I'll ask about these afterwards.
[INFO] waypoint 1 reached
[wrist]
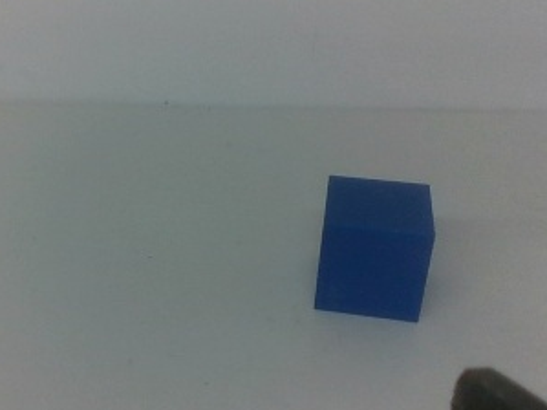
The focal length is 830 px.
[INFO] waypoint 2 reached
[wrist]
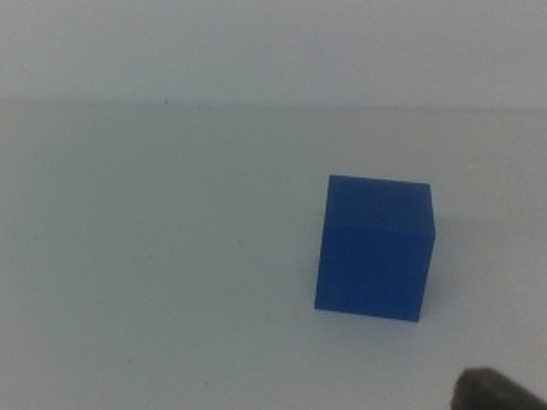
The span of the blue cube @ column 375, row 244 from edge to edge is 48 mm.
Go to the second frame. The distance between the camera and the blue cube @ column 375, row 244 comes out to 382 mm.
